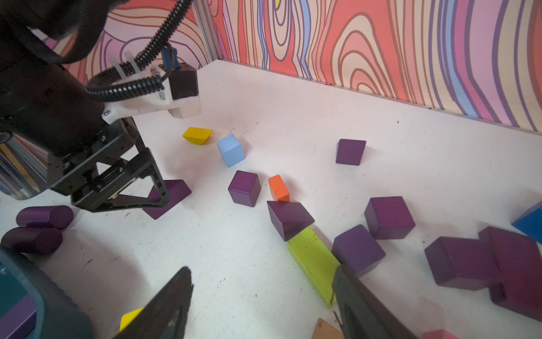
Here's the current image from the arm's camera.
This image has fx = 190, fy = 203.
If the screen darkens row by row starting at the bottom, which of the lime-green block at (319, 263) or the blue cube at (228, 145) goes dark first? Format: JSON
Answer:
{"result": "the lime-green block"}
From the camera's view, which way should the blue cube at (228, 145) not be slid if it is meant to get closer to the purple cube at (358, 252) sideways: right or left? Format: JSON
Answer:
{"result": "left"}
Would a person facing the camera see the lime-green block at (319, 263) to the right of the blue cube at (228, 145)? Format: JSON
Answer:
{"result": "no"}
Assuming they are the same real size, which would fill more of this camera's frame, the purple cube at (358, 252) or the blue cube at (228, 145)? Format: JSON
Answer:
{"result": "the purple cube"}
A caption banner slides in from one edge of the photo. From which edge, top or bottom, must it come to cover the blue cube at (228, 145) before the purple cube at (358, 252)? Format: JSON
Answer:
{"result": "top"}
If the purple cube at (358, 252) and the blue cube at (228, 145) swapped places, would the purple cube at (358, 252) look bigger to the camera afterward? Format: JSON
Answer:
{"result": "no"}
